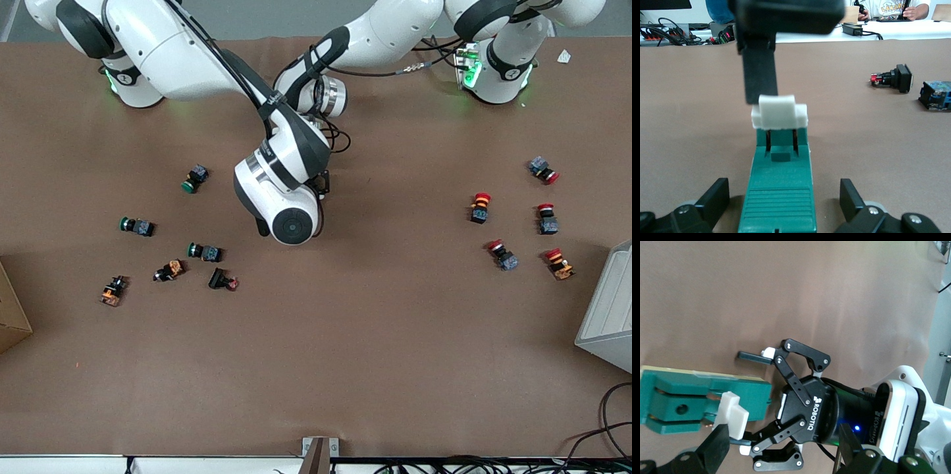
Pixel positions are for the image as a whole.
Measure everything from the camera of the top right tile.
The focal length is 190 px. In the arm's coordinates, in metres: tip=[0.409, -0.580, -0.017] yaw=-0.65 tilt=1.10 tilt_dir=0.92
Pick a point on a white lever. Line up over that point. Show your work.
White lever: pixel (778, 112)
Spot straight below the gripper: (785, 189)
Gap right in the picture ~ -0.001 m
Gap up in the picture ~ 0.007 m
Picture right, in the arm's axes = (cos(yaw), sin(yaw)) = (cos(-0.65), sin(-0.65)) = (0.796, -0.605)
Picture up, in the arm's axes = (-sin(yaw), cos(yaw)) = (0.605, 0.796)
Move = gap right * picture right + gap up * picture up = -0.001 * (0.796, -0.605) + 0.007 * (0.605, 0.796) = (0.003, 0.006) m
New position = tip + move = (0.409, -0.580) + (0.003, 0.006) = (0.412, -0.574) m
Distance to move = sqrt(0.003**2 + 0.006**2) = 0.007 m
Lined up already (within 0.02 m)? 0.007 < 0.02, so yes
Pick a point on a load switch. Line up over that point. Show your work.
Load switch: pixel (902, 78)
Spot straight below the gripper: (785, 189)
Gap right in the picture ~ 0.178 m
Gap up in the picture ~ 0.174 m
Picture right, in the arm's axes = (cos(yaw), sin(yaw)) = (cos(-0.65), sin(-0.65)) = (0.796, -0.605)
Picture up, in the arm's axes = (-sin(yaw), cos(yaw)) = (0.605, 0.796)
Move = gap right * picture right + gap up * picture up = 0.178 * (0.796, -0.605) + 0.174 * (0.605, 0.796) = (0.247, 0.031) m
New position = tip + move = (0.409, -0.580) + (0.247, 0.031) = (0.656, -0.549) m
Distance to move = sqrt(0.247**2 + 0.031**2) = 0.249 m
Lined up already (within 0.02 m)? 0.249 >= 0.02, so no
